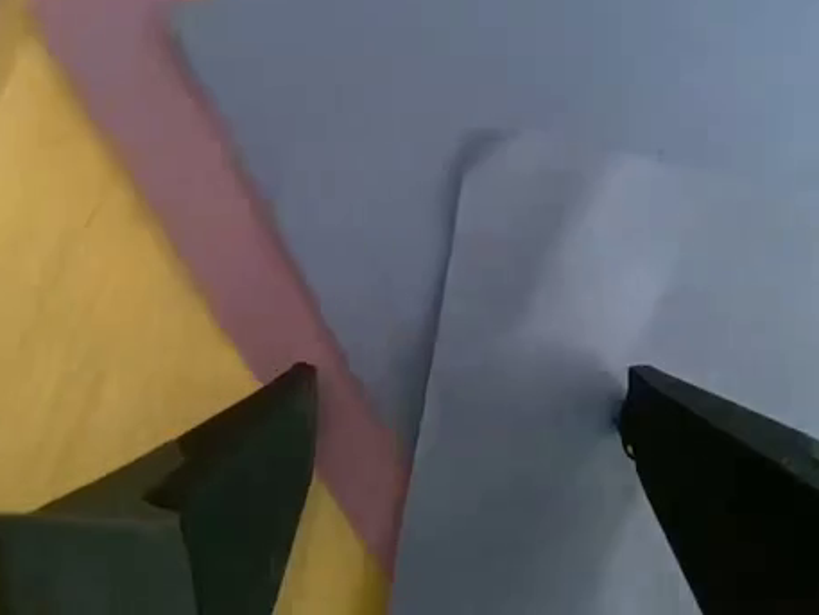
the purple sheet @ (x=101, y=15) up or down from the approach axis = up
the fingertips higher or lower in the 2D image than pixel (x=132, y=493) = higher
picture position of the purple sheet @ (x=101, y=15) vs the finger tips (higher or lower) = higher
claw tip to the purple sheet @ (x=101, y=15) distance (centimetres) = 12
